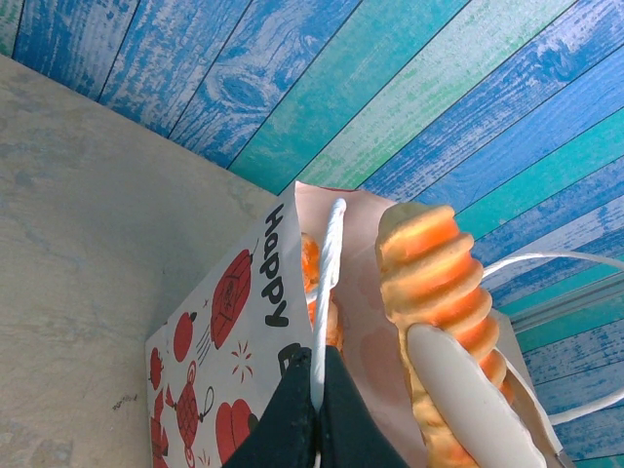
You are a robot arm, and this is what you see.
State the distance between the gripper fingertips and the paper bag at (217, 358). 146 mm
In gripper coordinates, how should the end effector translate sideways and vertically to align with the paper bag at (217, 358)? left: 58 mm, down: 94 mm
